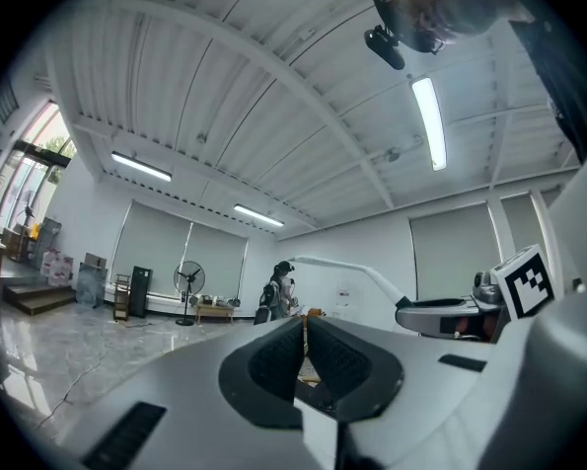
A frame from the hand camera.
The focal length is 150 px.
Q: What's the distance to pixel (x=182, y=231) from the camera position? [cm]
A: I'd say 334 cm.
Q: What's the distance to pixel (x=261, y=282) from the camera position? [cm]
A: I'd say 443 cm.
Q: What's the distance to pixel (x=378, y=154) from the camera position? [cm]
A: I'd say 157 cm.
